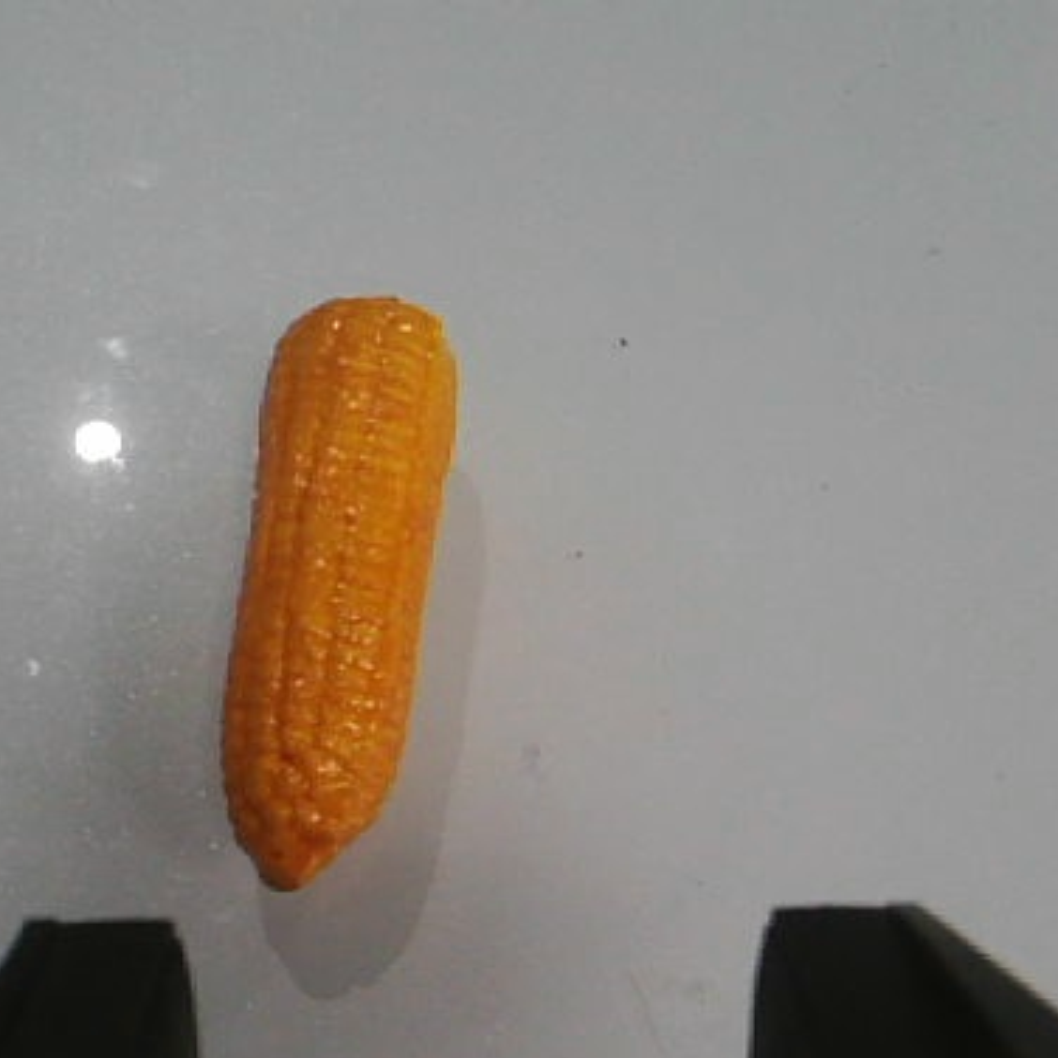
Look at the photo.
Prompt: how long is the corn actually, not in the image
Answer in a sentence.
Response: The true length of the corn, not its pixel size, is 5.2 inches.

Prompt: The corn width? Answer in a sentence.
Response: A gripper closing on the corn needs an opening of about 1.5 inches.

